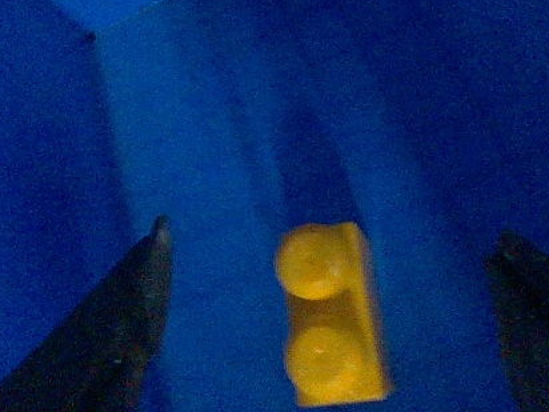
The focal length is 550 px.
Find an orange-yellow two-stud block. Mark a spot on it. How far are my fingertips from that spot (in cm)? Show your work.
Where the fingertips would meet: at (330, 258), depth ~ 10.0 cm
Orange-yellow two-stud block: at (331, 314), depth ~ 19.6 cm
Forward = object depth - fingertip depth = 19.6 - 10.0 = 9.6 cm
Right of the fingertips ~ 0.9 cm
Down from the fingertips ~ 4.2 cm
Straight-line distance = sqrt(forward**2 + right**2 + down**2) = sqrt(9.6**2 + 0.9**2 + 4.2**2) = 10.5 cm
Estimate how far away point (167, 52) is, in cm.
32.7
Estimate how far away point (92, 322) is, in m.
0.08
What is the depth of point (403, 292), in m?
0.23
